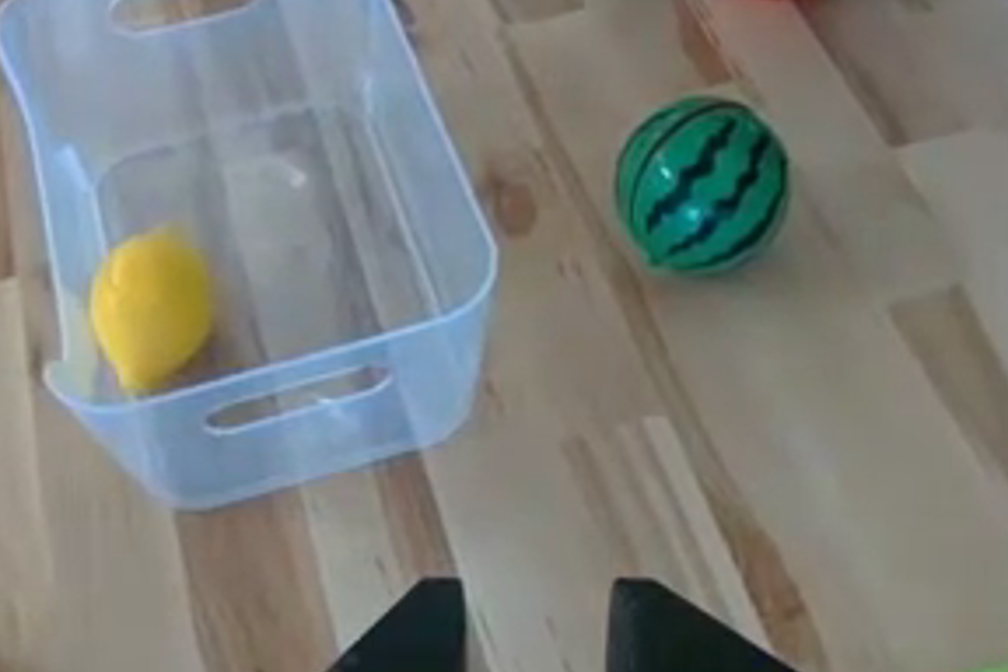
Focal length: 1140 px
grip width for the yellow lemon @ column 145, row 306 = 4 cm.
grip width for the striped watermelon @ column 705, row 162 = 6 cm.
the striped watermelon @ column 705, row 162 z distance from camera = 39 cm.
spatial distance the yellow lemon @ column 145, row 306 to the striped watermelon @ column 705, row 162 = 20 cm.
